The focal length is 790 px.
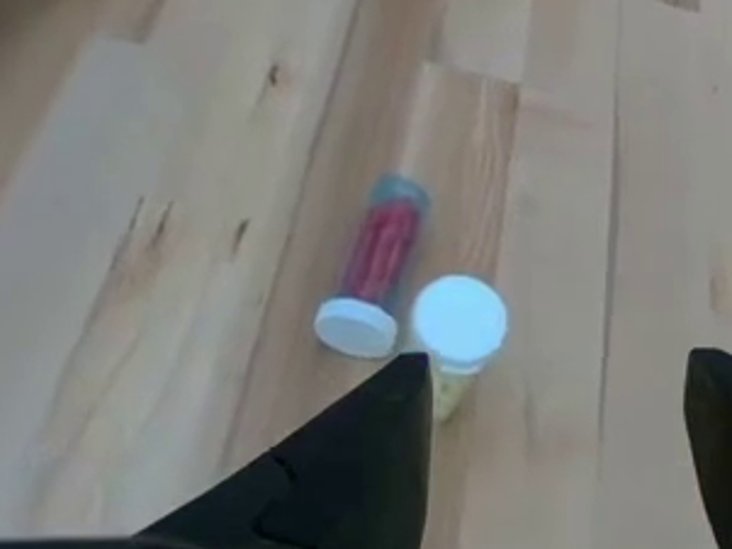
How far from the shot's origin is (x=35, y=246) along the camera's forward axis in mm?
284

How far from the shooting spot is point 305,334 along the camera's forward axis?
0.276m

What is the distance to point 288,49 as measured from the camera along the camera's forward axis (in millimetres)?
338

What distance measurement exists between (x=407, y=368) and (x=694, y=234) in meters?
0.250

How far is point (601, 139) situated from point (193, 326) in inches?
7.28

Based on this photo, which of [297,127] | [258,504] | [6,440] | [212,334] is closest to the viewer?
[258,504]

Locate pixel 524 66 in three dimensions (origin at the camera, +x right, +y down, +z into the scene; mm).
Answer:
(72, -94, 348)

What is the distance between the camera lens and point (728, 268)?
0.999 ft

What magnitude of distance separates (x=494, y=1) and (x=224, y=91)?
0.136 m

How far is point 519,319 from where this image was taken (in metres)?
0.286

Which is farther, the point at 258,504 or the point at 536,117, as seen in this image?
the point at 536,117

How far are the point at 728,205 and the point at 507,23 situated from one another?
132 mm

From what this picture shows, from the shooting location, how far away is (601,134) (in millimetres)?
332

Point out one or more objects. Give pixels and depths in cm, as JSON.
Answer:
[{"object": "pink bottle", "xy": [375, 261], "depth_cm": 27.1}, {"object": "small white-capped bottle", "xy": [458, 334], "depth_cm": 21.3}]

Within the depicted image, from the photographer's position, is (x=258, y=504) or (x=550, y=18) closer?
(x=258, y=504)

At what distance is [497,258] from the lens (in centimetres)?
29.8

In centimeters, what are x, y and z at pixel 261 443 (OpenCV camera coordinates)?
(-3.2, 5.3, 25.7)

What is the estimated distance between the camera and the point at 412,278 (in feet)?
0.951
